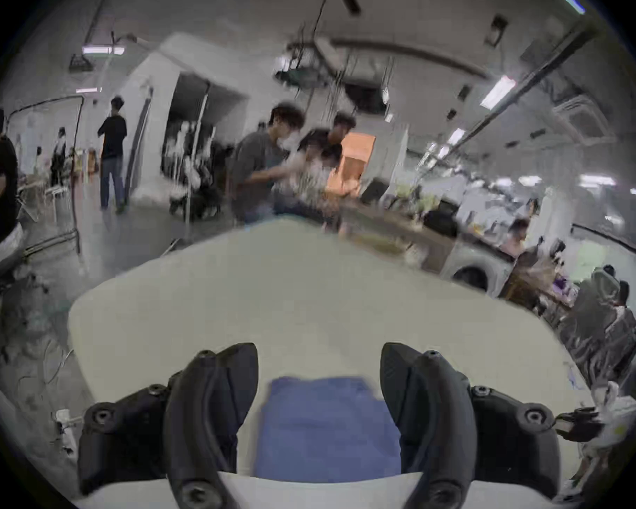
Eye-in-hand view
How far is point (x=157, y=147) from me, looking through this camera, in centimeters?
I'd say 226.9 centimeters.
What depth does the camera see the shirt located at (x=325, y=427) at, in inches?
8.5 inches from the camera.
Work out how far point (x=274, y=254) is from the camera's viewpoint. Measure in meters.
Estimated at 0.740 meters.
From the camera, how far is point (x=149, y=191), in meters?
Roughly 2.231 meters from the viewpoint.
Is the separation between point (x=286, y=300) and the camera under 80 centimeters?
Yes.
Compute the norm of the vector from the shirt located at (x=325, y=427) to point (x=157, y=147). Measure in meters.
I'd say 3.920 meters.
